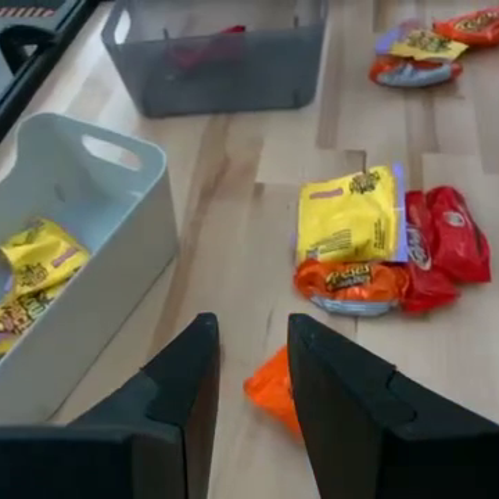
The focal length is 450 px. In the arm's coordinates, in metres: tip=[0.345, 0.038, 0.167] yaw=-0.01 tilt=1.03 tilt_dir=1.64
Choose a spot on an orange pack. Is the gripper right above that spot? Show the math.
Orange pack: pixel (275, 388)
Going straight down, the gripper lands at: (277, 486)
Gap right in the image ~ 0.004 m
Gap up in the image ~ 0.044 m
Image right, in the arm's axes = (cos(yaw), sin(yaw)) = (cos(-0.01), sin(-0.01)) = (1.000, -0.010)
Image up, in the arm's axes = (-sin(yaw), cos(yaw)) = (0.010, 1.000)
Move = gap right * image right + gap up * image up = 0.004 * (1.000, -0.010) + 0.044 * (0.010, 1.000) = (0.004, 0.044) m
Goal = tip + move = (0.345, 0.038) + (0.004, 0.044) = (0.349, 0.082) m
Distance to move = sqrt(0.004**2 + 0.044**2) = 0.044 m
Lined up (within 0.02 m)? 0.044 >= 0.02, so no
